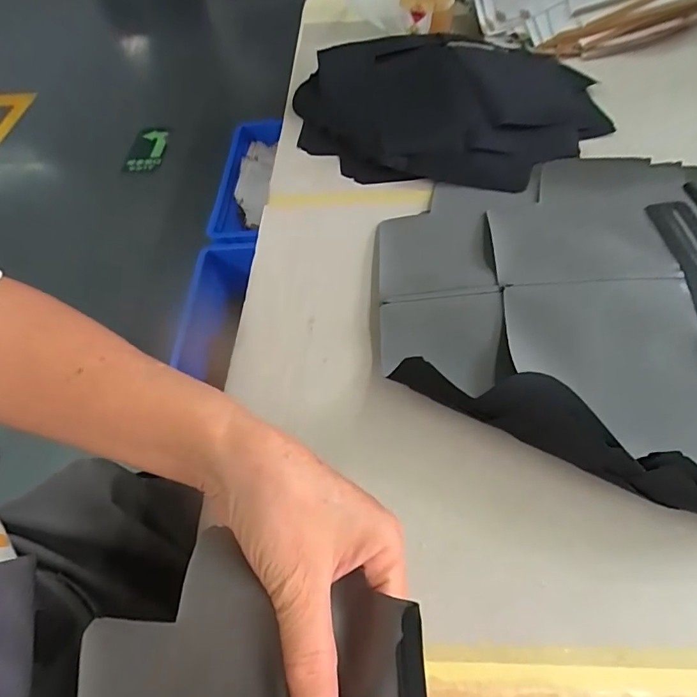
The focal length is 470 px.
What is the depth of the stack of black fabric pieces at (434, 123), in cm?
48.9
